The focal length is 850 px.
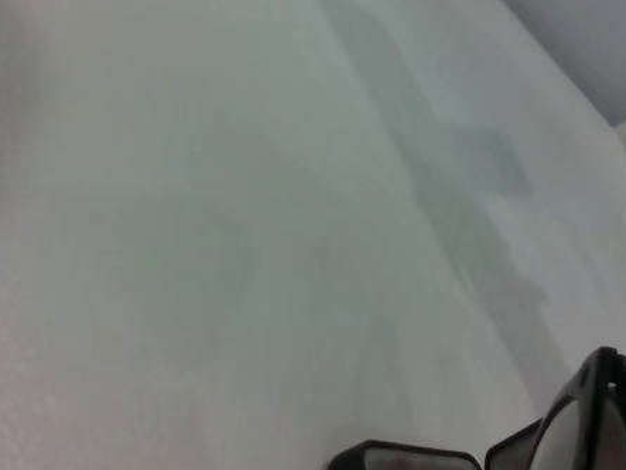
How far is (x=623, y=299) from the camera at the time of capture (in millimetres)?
478

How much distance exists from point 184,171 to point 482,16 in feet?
1.158

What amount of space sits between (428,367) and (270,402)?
0.088 meters

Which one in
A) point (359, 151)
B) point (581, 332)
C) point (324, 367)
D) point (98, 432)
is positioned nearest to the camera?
point (98, 432)

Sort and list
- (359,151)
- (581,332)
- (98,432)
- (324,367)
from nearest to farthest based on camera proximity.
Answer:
(98,432)
(324,367)
(359,151)
(581,332)

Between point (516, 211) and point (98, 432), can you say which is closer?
point (98, 432)

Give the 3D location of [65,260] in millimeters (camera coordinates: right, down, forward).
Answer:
(-55, 6, 190)

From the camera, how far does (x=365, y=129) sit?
342 millimetres

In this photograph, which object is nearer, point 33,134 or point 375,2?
point 33,134

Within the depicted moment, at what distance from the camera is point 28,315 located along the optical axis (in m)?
0.176

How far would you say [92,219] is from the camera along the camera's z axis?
20.2 cm

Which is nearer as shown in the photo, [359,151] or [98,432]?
[98,432]

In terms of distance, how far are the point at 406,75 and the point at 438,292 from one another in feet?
0.409

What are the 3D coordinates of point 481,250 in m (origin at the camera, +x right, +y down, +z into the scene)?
(0.073, 0.007, 0.373)

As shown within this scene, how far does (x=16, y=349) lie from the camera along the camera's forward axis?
170mm

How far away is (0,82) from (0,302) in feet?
0.190

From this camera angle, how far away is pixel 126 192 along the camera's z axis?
0.216m

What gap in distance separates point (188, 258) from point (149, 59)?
66 millimetres

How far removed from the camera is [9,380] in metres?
0.165

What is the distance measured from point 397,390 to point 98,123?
4.89 inches

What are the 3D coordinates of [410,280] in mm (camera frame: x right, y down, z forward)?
(36, 16, 312)

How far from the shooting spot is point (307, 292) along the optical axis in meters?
0.258

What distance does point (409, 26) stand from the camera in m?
0.436
